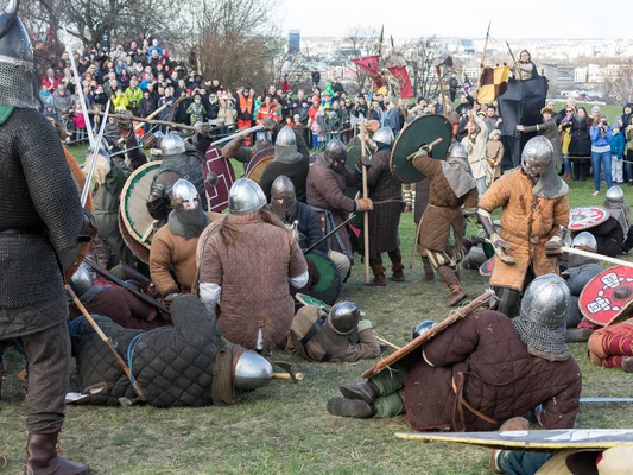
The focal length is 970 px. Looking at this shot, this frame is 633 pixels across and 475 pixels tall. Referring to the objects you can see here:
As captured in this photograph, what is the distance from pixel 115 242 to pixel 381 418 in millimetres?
3539

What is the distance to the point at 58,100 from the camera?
19338 mm

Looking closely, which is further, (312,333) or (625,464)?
(312,333)

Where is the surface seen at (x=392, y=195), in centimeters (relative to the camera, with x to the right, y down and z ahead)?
(71, -39, 908)

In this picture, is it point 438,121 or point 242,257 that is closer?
point 242,257

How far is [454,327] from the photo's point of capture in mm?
4550

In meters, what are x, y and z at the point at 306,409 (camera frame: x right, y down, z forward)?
(-0.05, 0.92, 5.22)

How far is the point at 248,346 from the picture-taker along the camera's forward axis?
5.84 metres

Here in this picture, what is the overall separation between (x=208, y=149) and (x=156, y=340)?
13.9 ft

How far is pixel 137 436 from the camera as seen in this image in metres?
4.76

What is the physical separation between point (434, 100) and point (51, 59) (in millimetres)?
10622

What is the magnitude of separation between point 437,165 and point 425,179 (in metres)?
1.18

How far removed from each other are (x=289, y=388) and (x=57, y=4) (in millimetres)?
21591

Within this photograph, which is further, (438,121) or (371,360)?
(438,121)

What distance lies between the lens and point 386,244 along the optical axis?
29.9 ft

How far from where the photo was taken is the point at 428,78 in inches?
1263

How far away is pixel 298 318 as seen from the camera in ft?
21.2

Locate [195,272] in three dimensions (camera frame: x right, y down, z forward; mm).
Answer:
(-823, 238, 6607)

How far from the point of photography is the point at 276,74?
31.9 meters

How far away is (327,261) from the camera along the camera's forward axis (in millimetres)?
7781

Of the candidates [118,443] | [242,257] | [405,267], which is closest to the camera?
[118,443]

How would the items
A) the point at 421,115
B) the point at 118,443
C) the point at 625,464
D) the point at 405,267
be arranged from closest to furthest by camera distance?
the point at 625,464 < the point at 118,443 < the point at 421,115 < the point at 405,267

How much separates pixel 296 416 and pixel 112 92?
51.1 feet
